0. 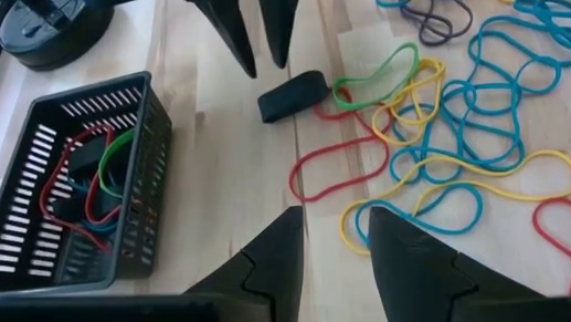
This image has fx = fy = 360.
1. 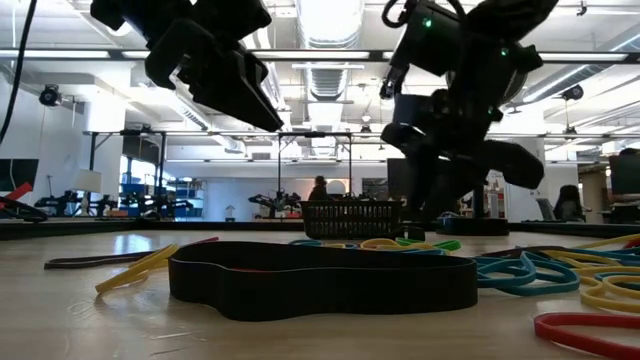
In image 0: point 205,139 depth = 295mm
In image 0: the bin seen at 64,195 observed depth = 299mm
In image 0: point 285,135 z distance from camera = 273mm
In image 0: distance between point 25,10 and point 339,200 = 423mm
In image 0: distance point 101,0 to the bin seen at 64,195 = 186mm
